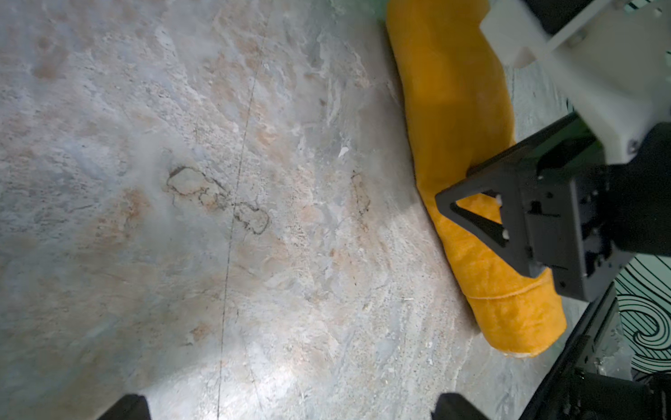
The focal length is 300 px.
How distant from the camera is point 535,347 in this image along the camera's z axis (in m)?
0.26

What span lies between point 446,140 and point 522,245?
3.40 inches

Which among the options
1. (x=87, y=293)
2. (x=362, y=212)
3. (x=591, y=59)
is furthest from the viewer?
(x=362, y=212)

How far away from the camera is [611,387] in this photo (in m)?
0.38

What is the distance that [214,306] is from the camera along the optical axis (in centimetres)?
13.8

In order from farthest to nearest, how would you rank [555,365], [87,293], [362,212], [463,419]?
[555,365], [362,212], [87,293], [463,419]

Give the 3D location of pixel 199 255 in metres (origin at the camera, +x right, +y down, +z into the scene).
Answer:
(-0.066, 0.021, 0.137)

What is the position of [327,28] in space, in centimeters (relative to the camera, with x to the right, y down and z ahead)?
(-0.8, -11.6, 21.9)

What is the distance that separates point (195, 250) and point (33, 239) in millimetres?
60

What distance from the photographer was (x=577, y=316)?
0.47m

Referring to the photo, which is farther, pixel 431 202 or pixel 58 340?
pixel 431 202

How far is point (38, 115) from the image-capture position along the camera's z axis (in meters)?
0.10

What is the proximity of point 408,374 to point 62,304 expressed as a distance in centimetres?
21.4

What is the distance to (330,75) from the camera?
214 millimetres

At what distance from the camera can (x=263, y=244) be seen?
0.527 feet

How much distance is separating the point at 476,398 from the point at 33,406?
1.027 ft

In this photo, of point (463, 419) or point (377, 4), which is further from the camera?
point (377, 4)

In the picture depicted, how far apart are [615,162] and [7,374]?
265 millimetres

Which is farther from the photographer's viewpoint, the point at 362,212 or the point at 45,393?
the point at 362,212

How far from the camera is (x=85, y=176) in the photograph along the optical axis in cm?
11.2

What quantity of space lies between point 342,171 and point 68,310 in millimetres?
163

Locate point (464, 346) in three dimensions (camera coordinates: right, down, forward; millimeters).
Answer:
(110, 112, 277)

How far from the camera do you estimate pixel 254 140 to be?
167mm
